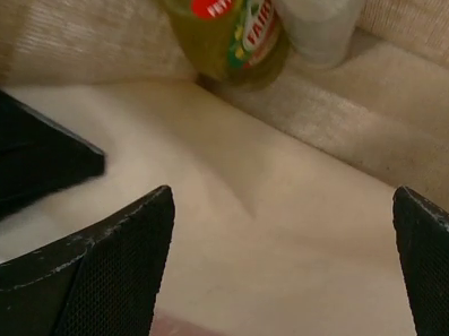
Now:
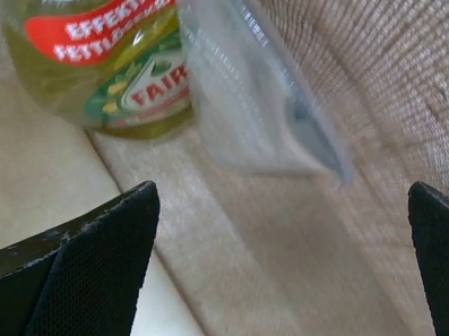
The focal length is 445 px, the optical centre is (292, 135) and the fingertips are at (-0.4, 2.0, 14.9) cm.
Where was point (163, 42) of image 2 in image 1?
out of view
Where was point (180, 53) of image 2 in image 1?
out of view
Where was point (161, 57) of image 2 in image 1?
out of view
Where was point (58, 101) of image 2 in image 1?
[214, 57]
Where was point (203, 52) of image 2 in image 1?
out of view
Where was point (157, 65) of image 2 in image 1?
[252, 6]
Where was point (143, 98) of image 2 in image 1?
[253, 38]
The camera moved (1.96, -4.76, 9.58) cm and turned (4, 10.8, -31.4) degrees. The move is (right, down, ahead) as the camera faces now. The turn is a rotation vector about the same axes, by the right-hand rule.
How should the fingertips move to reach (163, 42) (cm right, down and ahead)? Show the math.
In image 1: out of view, so can't triangulate
Estimated depth ≈ 15.9 cm
Right of the camera = (x - centre x) · depth / focal length = (163 - 292) · 15.9 / 445 = -4.6 cm
Down from the camera = (y - centre y) · depth / focal length = (42 - 135) · 15.9 / 445 = -3.3 cm
Offset = (right, down, depth) - fingertips = (-4.6, -3.3, 15.9) - (-0.4, 2.0, 14.9) = (-4.2, -5.3, 1.0) cm
Between the fingers? no
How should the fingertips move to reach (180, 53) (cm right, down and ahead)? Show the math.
In image 1: out of view, so can't triangulate
Estimated depth ≈ 17.9 cm
Right of the camera = (x - centre x) · depth / focal length = (180 - 292) · 17.9 / 445 = -4.5 cm
Down from the camera = (y - centre y) · depth / focal length = (53 - 135) · 17.9 / 445 = -3.3 cm
Offset = (right, down, depth) - fingertips = (-4.5, -3.3, 17.9) - (-0.4, 2.0, 14.9) = (-4.1, -5.3, 3.0) cm
Between the fingers? no
